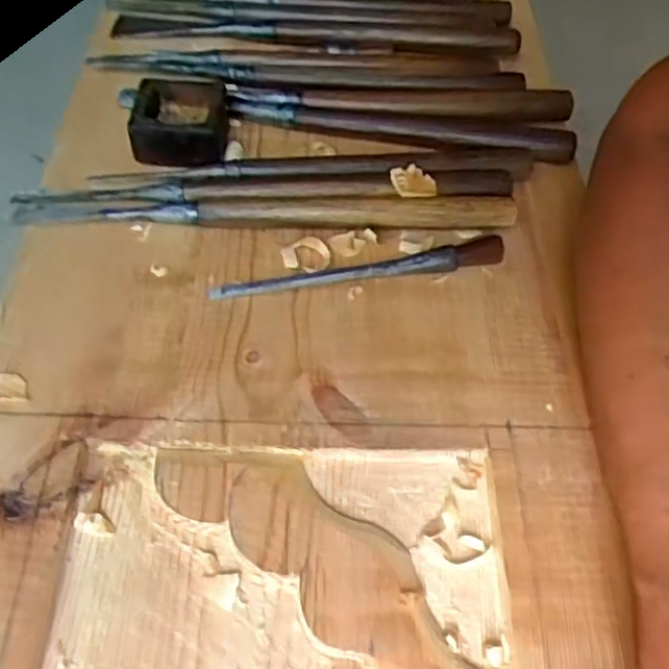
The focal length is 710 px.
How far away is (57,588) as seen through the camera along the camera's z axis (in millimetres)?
261

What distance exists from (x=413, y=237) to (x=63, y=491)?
0.206 meters

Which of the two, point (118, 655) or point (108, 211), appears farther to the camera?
point (108, 211)

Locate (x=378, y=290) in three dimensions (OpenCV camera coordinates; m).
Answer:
(0.022, -0.022, 0.348)

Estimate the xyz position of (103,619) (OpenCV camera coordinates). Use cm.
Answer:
(-8.4, 10.4, 25.9)

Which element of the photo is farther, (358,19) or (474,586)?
(358,19)

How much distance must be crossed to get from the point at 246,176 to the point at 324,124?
0.217 ft

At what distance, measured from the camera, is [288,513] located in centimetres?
27.9

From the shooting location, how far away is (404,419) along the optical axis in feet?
1.003

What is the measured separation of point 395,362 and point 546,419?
7.1 centimetres

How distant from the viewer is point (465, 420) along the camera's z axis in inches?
12.06

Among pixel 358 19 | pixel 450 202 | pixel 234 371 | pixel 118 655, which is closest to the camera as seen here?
pixel 118 655

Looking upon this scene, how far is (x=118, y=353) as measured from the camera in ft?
1.045

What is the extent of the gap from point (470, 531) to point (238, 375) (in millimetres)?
120

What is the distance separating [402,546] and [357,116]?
0.253m

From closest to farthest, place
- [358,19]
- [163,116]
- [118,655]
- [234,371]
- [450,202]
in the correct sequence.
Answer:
[118,655] → [234,371] → [450,202] → [163,116] → [358,19]

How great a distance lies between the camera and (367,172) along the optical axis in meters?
0.381

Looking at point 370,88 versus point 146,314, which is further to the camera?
point 370,88

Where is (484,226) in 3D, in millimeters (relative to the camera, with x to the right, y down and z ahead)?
(78, -56, 367)

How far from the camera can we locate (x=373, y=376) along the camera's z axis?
0.319 m

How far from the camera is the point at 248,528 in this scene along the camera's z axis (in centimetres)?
27.6

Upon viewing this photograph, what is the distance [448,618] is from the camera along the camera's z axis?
0.265 metres

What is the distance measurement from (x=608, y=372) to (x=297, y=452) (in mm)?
130
